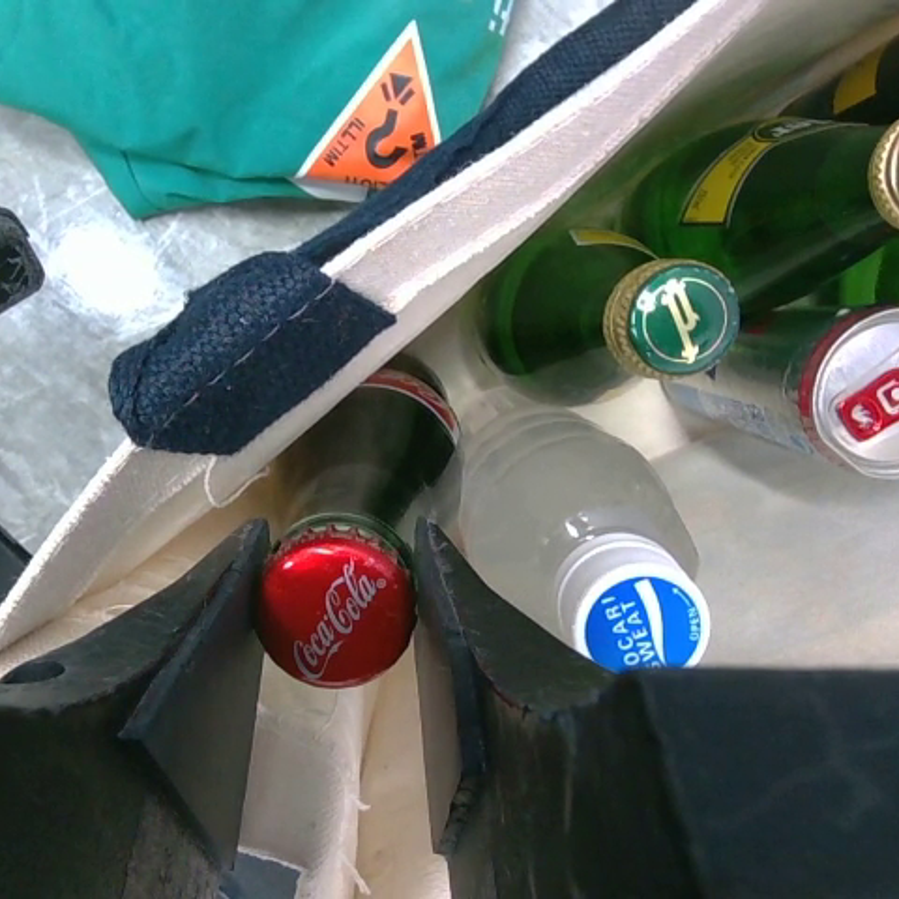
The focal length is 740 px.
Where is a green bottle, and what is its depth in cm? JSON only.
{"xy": [783, 201], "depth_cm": 20.7}
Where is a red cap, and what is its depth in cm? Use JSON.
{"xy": [328, 560], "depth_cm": 11.9}
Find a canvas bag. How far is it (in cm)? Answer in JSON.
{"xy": [662, 70], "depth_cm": 10.4}
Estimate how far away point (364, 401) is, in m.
0.20
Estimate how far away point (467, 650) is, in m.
0.08
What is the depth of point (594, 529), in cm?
17.6
